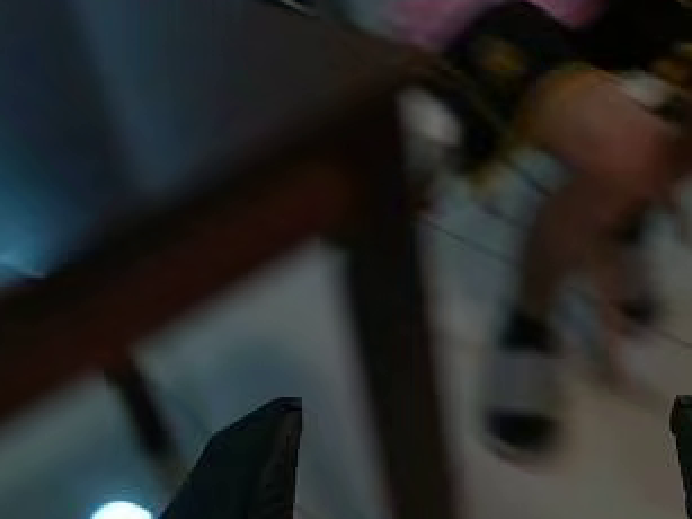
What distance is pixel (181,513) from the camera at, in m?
Depth: 0.087 m.
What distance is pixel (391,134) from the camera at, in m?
Depth: 0.456 m.
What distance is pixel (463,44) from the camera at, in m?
Depth: 1.069 m.
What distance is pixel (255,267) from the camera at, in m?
Depth: 0.430 m.
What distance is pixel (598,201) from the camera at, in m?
Depth: 0.914 m.
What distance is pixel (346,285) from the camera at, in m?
Depth: 0.503 m.
